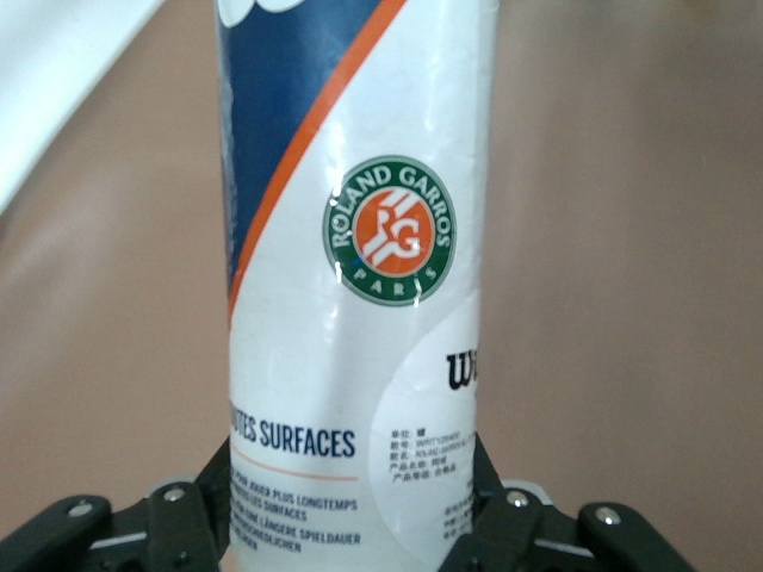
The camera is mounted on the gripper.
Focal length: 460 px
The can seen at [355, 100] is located 12cm from the end effector's fingertips.
